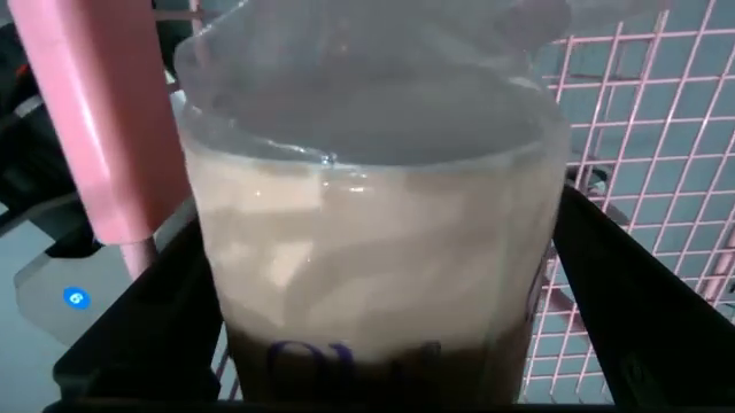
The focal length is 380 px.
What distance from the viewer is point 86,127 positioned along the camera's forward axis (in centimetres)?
9.0

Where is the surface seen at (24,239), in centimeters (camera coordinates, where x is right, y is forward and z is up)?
(-81.1, 90.2, -6.5)

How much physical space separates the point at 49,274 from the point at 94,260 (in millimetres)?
92

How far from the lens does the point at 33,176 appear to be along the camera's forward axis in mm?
651

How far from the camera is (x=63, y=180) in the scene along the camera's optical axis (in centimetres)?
65.8

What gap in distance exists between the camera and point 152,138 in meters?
0.106

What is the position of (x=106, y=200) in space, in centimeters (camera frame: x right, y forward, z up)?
(-6.7, 9.8, 0.3)

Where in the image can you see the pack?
(368, 264)

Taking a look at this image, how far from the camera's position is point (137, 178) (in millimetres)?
101

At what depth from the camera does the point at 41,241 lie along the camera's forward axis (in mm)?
901

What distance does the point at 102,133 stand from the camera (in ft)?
0.301

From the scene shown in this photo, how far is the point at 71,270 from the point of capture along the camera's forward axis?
0.708 meters
